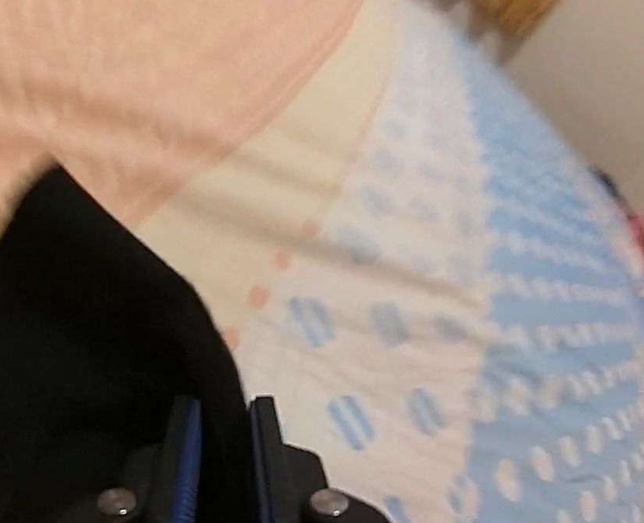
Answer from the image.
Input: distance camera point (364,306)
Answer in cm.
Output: The depth is 27.1 cm.
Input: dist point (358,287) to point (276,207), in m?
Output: Around 0.066 m, point to point.
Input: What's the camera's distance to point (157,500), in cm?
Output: Close to 7.1 cm.
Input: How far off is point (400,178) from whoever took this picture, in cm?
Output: Depth: 39.3 cm.
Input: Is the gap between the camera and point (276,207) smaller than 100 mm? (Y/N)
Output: N
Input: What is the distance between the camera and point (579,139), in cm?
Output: Approximately 201.7 cm.
